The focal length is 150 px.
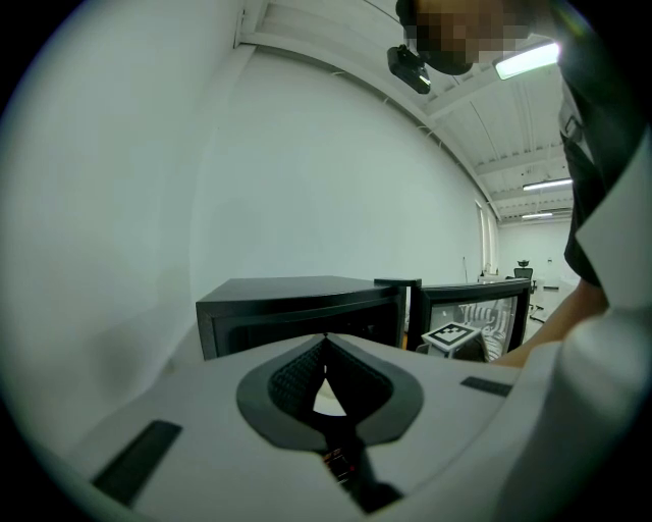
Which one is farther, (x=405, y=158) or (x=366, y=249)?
(x=405, y=158)

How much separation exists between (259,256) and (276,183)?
369 mm

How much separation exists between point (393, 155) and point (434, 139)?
138.2 centimetres

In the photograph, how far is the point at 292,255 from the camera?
2.359 feet

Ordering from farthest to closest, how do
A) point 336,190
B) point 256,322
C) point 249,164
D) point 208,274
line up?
point 336,190
point 249,164
point 208,274
point 256,322

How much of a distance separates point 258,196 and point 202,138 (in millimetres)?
442

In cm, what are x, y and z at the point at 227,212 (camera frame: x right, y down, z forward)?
(-42.8, -20.6, 58.8)

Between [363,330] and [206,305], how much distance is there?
1.043ft

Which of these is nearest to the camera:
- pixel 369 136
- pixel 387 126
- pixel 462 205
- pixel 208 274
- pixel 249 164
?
pixel 208 274

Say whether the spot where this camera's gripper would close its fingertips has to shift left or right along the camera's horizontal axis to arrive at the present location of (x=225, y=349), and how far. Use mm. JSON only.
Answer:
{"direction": "left", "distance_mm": 139}

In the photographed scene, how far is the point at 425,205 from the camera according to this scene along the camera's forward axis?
126.8 centimetres

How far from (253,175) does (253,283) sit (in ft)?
1.87

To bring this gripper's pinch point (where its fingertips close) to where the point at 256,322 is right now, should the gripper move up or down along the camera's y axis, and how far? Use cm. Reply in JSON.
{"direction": "down", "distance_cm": 3.0}

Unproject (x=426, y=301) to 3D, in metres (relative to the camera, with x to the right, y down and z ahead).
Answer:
(0.192, 0.079, 0.259)

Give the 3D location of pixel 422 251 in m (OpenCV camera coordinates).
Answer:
(0.827, -0.074, 1.197)

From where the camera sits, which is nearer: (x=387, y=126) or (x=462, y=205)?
(x=387, y=126)

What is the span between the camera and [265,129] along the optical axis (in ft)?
2.16

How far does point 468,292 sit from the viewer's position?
0.26 metres

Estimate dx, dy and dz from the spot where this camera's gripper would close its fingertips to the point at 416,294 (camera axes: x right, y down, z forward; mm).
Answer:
(172, 15, 169)

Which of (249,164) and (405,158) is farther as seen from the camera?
(405,158)

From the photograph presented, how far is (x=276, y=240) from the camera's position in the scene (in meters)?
0.69

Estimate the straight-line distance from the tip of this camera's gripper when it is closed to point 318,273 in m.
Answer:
0.67

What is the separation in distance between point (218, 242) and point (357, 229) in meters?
0.72

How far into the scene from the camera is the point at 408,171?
118.0 centimetres

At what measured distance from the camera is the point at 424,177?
1.31 metres

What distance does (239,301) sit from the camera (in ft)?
0.59

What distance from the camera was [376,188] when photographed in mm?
983
